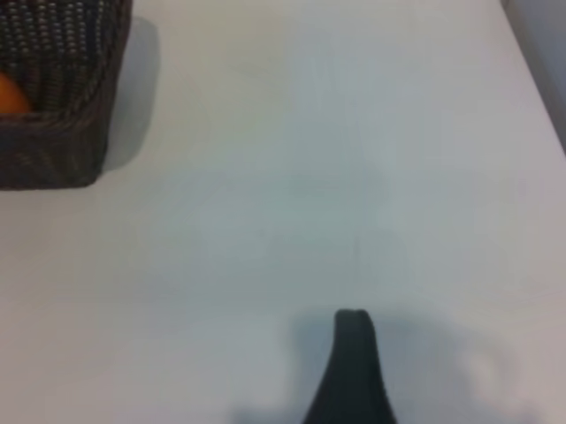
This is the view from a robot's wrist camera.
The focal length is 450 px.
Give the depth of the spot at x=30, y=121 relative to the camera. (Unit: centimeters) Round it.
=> Close to 31 centimeters.
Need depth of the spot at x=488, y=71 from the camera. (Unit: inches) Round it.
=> It's roughly 20 inches from the lens.
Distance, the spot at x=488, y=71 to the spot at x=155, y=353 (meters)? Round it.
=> It comes to 0.45 meters.
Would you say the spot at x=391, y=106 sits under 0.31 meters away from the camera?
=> nope
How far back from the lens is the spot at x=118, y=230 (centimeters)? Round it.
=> It's about 37 centimeters away.
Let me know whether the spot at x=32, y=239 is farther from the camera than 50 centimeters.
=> nope
